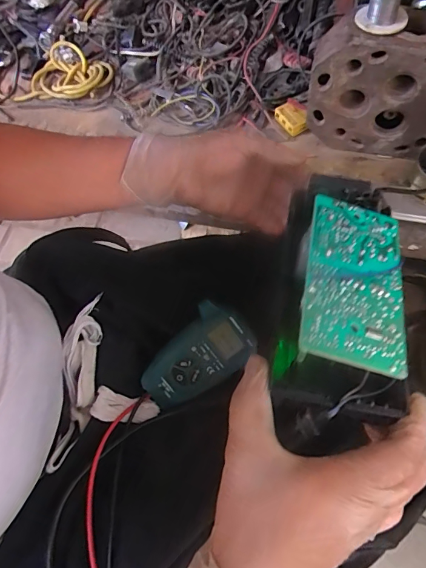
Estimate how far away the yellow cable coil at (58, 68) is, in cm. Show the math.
Edges: (13, 99), (113, 68)
True size ≈ 17.3 cm
Apparent size = √((113 − 13)² + (99 − 68)²) = 105 px
Focal length ≈ 400 px
Depth = focal length × true size / apparent size = 400 × 17.3 / 105 = 65.9 cm
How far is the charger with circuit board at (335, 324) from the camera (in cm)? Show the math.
Edges: (316, 176), (334, 418)
True size ≈ 16.9 cm
Apparent size = √((334 − 316)² + (418 − 176)²) = 243 px
Depth = focal length × true size / apparent size = 400 × 16.9 / 243 = 27.8 cm
